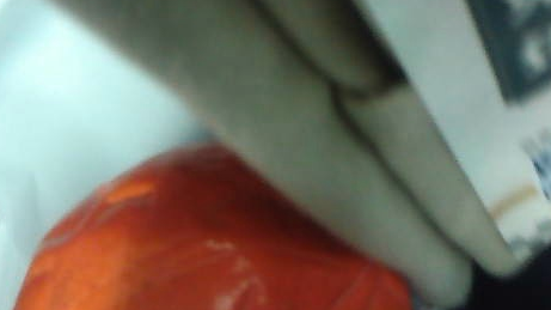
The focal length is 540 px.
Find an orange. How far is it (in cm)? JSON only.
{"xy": [208, 304], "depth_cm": 7.4}
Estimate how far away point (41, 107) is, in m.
0.169
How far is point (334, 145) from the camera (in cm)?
6.9
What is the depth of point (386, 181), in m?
0.078
